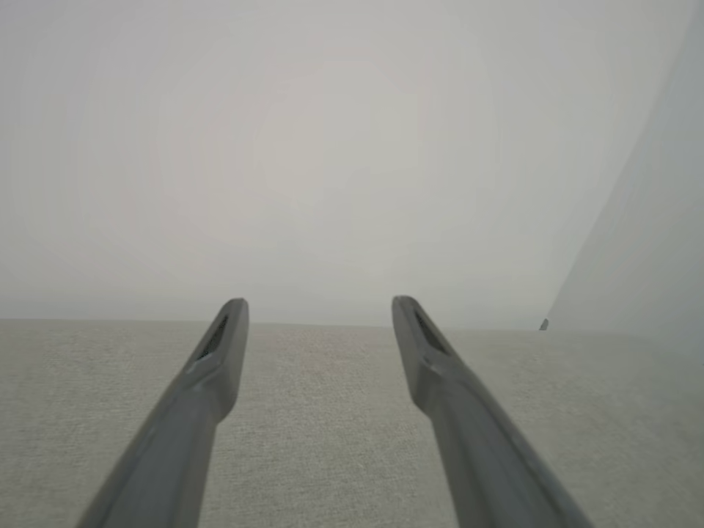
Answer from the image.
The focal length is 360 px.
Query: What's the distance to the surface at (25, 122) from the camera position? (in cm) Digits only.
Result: 34.7
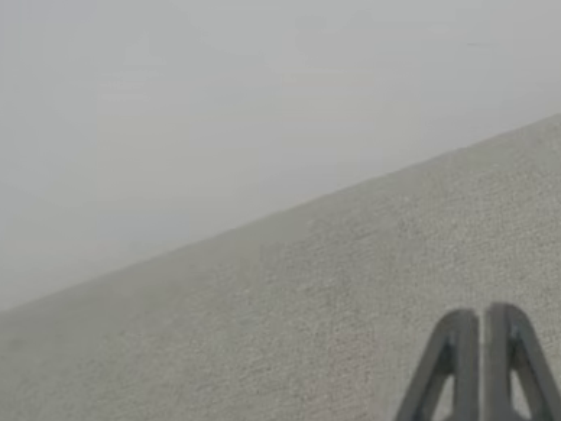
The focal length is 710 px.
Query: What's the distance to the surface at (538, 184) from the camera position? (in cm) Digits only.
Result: 35.3
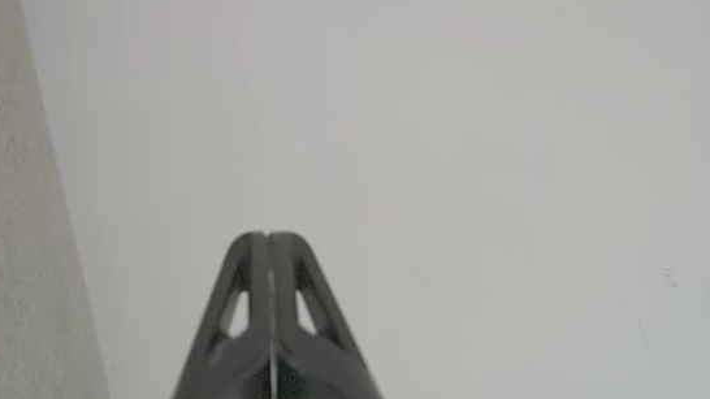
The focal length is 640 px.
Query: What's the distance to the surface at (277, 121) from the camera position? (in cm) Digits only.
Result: 60.9
